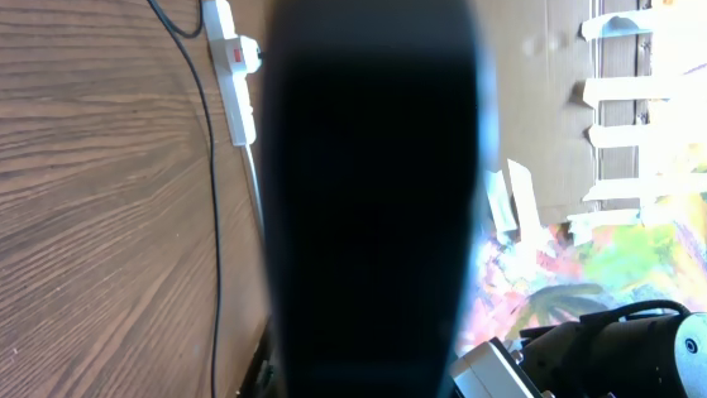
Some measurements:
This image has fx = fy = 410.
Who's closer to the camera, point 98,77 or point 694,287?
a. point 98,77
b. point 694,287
a
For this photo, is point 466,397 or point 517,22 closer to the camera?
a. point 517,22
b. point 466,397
b
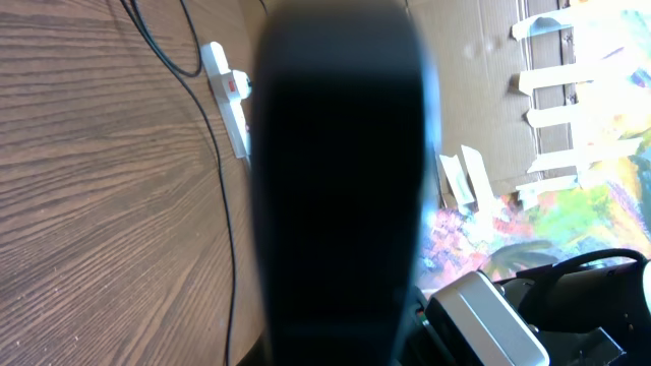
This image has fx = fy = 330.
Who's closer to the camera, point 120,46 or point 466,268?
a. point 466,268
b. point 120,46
b
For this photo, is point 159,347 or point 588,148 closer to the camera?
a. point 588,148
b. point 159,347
b
